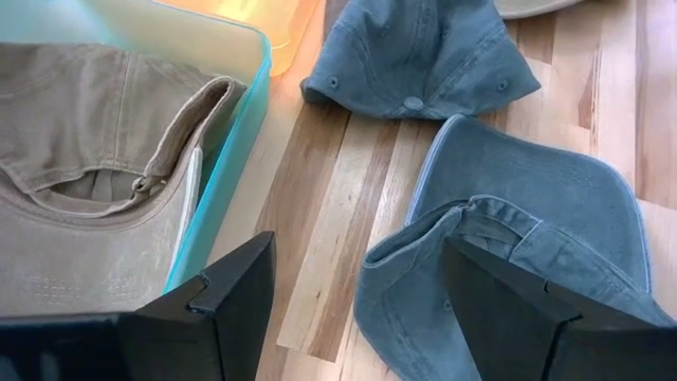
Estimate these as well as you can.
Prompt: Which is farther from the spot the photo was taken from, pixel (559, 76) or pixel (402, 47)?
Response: Farther: pixel (559, 76)

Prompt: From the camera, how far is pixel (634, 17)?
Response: It's about 38.5 centimetres away.

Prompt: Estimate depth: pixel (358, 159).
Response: Close to 29.6 centimetres.

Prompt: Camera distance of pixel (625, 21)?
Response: Maybe 38.2 centimetres.

